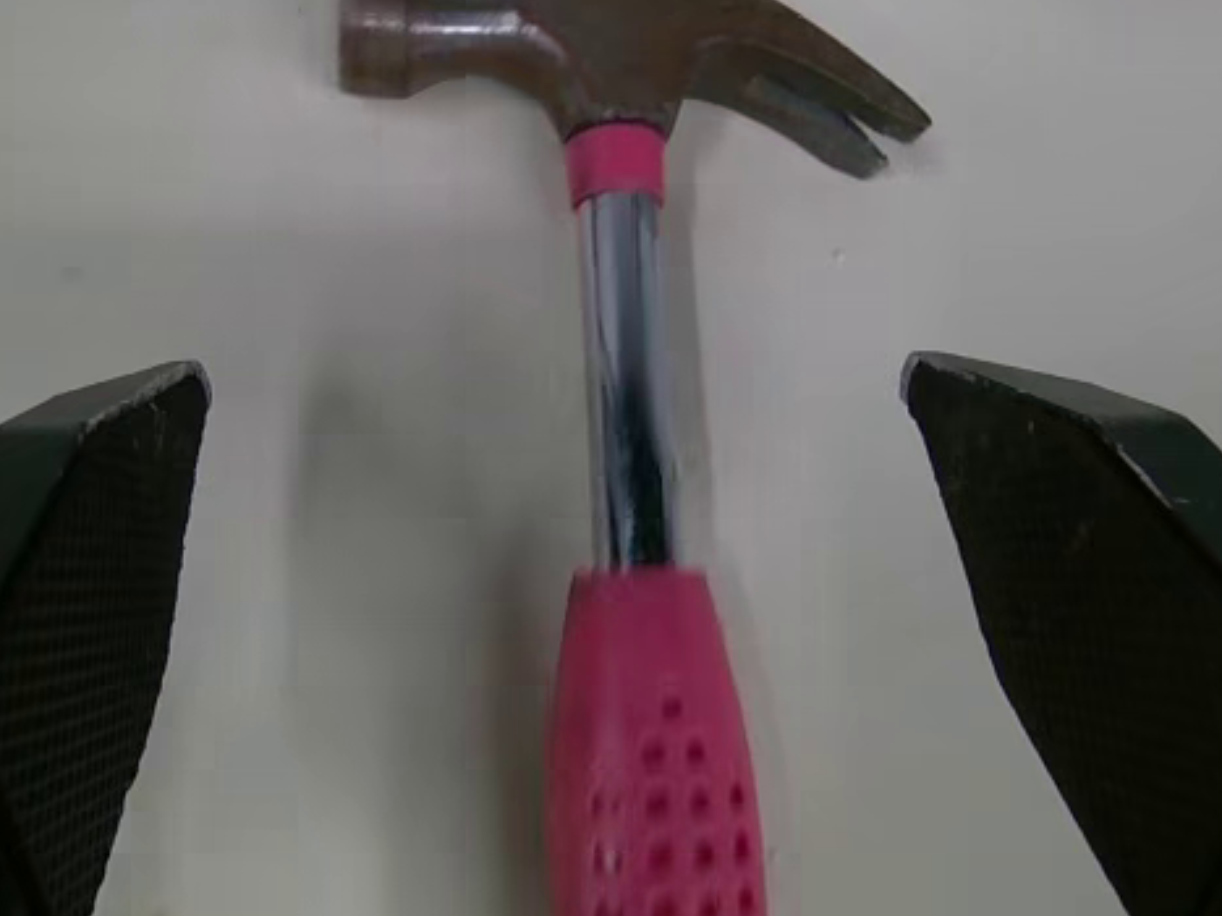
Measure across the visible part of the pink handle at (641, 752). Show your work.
Physical size ≈ 2.1 cm
Opposite edges: (550, 752), (747, 752)
Apparent size = 747 - 550 = 197 px
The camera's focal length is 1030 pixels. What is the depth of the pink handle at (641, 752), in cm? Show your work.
Distance = focal length * physical size / apparent size = 1030 * 2.1 / 197 = 11.0 cm
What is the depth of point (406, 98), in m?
0.136
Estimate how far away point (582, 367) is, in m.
0.126
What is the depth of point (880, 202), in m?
0.138
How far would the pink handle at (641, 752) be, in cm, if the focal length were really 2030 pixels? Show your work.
Distance = focal length * physical size / apparent size = 2030 * 2.1 / 197 = 21.6 cm
